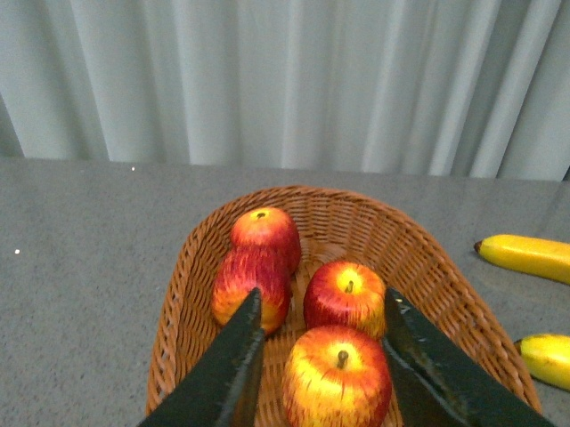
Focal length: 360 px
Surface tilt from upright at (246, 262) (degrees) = 83
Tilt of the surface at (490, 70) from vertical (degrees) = 5
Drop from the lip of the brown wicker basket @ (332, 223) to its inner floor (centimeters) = 6
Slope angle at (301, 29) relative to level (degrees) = 88
